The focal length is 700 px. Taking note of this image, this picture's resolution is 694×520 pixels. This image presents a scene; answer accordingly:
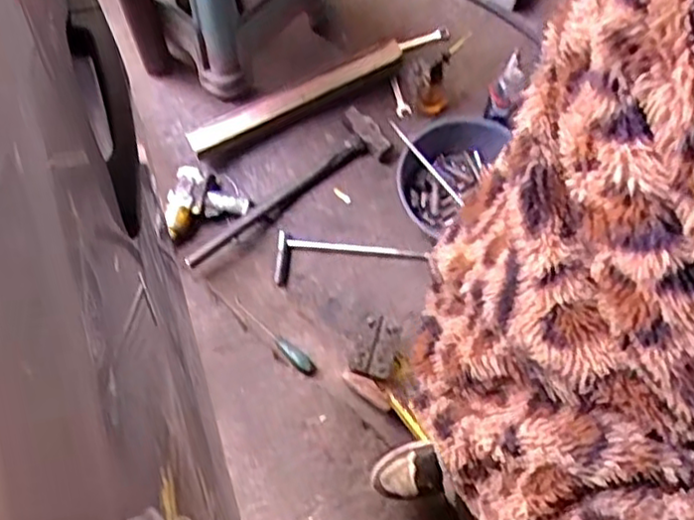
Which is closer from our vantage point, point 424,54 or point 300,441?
point 300,441

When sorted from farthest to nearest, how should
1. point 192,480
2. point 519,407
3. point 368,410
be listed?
point 368,410 > point 192,480 > point 519,407

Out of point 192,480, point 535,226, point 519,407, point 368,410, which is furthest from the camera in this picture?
point 368,410

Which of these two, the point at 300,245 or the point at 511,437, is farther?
the point at 300,245

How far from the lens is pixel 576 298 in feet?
0.97

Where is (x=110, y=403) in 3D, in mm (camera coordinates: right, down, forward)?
(-467, 284, 1357)

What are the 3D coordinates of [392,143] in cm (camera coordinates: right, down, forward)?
(10.4, -26.8, 161.2)

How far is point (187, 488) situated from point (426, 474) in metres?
0.47

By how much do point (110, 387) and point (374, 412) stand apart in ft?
1.85

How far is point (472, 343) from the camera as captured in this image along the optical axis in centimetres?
35.5

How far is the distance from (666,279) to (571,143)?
63 mm

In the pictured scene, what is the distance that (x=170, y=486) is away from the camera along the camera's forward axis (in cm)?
135.9

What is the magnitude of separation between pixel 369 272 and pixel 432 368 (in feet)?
4.04

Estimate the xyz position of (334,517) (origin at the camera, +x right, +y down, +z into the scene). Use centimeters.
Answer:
(-2.7, 53.0, 143.6)

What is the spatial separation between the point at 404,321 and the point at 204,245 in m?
0.48

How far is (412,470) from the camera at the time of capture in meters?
1.33

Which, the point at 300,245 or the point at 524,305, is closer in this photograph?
the point at 524,305

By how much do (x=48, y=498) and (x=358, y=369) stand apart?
65.0 centimetres

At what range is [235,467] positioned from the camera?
1.45m

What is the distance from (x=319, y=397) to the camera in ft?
4.99

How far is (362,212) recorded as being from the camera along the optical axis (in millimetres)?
1590

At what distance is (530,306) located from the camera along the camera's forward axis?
304mm

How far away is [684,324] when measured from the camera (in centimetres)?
25.9
